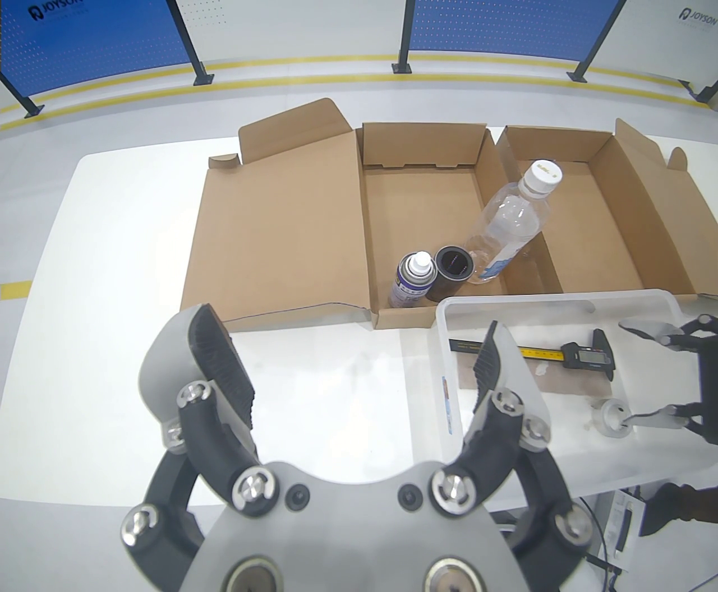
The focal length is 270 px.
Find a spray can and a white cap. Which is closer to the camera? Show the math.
Spray can: pixel (417, 268), depth ≈ 29.0 cm
White cap: pixel (542, 177), depth ≈ 23.5 cm
Depths: 23.5 < 29.0
Answer: white cap
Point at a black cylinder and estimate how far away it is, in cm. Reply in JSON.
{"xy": [455, 264], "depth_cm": 34.4}
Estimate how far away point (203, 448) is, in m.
0.07
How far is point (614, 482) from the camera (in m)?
0.23
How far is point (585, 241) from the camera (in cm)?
42.7
